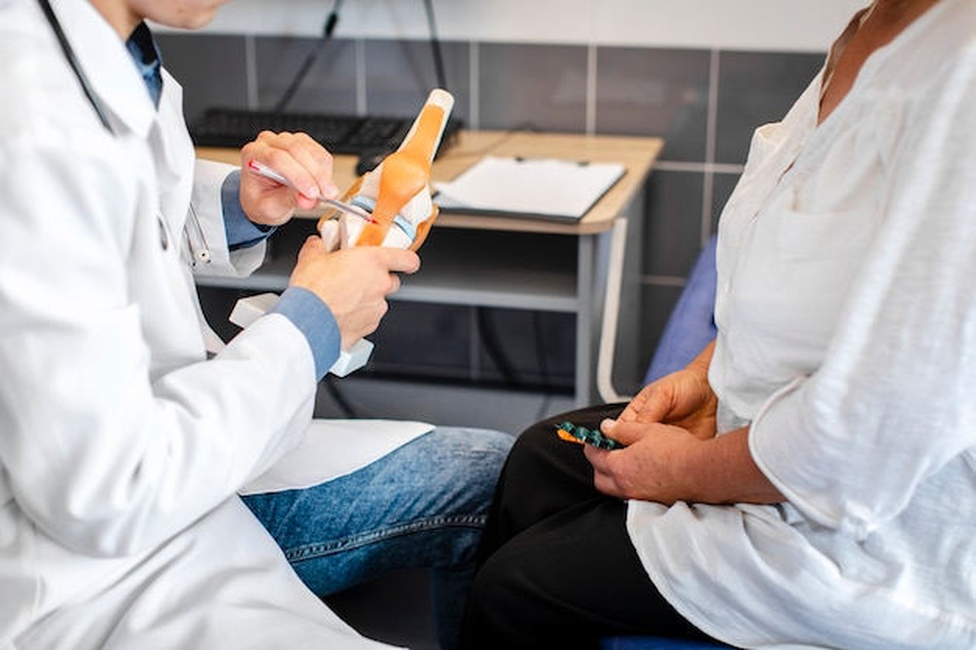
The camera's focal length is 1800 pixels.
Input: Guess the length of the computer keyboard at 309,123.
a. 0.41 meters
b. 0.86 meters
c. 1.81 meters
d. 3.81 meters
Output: a
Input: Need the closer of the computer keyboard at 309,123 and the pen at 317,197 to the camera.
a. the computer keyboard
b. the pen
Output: b
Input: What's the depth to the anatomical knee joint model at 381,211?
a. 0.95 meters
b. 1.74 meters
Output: b
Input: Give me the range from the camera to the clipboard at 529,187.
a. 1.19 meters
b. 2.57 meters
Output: b
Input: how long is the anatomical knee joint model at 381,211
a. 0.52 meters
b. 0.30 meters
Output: b
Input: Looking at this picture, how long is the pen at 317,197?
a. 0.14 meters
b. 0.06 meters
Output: a
